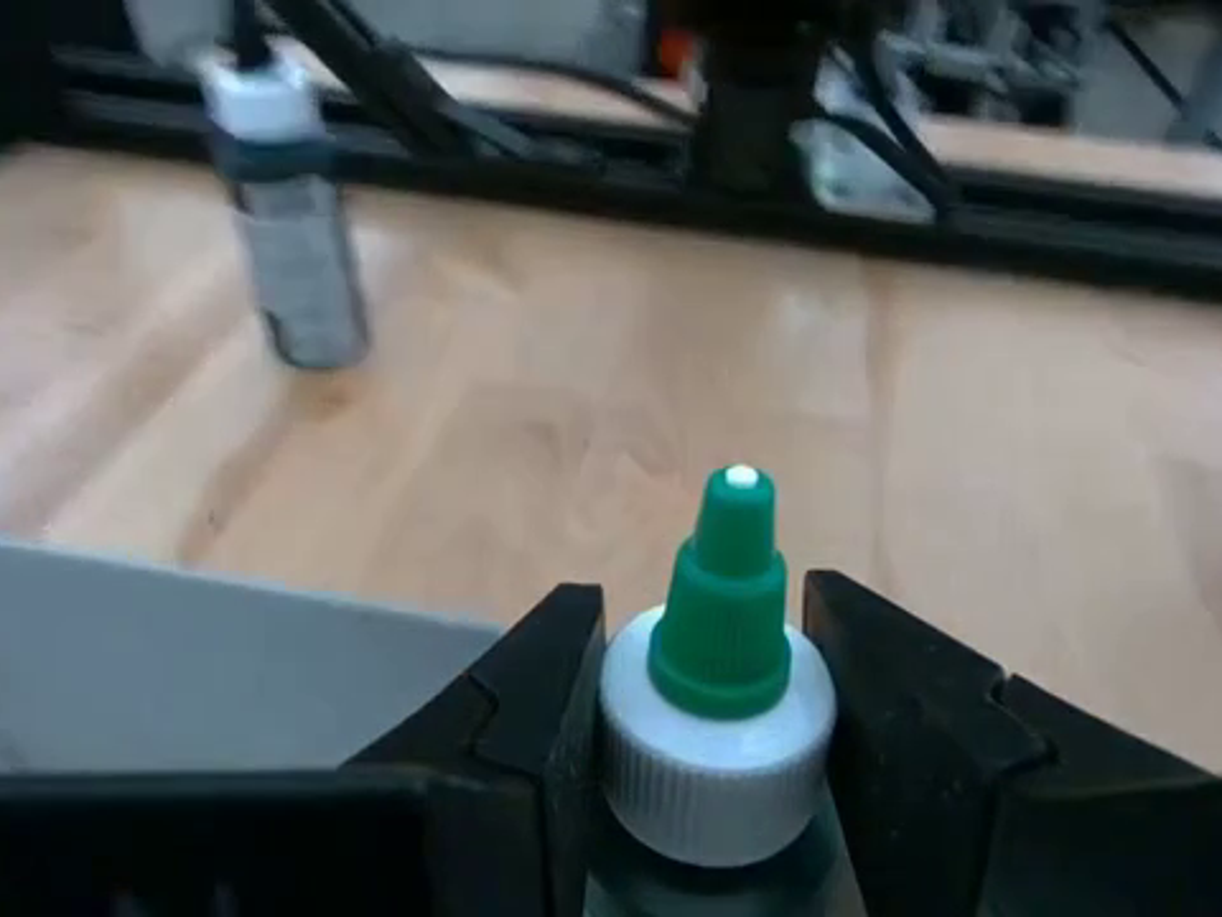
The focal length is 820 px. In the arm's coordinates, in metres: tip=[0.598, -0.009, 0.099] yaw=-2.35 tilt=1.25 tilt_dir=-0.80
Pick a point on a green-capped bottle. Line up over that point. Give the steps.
Green-capped bottle: at (721, 668)
Spot straight below the gripper: (656, 906)
Error right in the picture ≈ -0.002 m
Error up in the picture ≈ -0.022 m (measured parallel to the ground, though from here the point appears above the landing spot)
Picture right, in the arm's axes = (cos(yaw), sin(yaw)) = (cos(-2.35), sin(-2.35)) = (-0.703, -0.711)
Picture up, in the arm's axes = (-sin(yaw), cos(yaw)) = (0.711, -0.703)
Move = error right × picture right + error up × picture up = -0.002 × (-0.703, -0.711) + (-0.022) × (0.711, -0.703) = (-0.014, 0.017) m
Target = tip + move = (0.598, -0.009) + (-0.014, 0.017) = (0.584, 0.008) m
Distance to move = √((-0.014)² + 0.017²) = 0.022 m
Lined up before moving (within 0.02 m)? 0.022 ≥ 0.02, so no
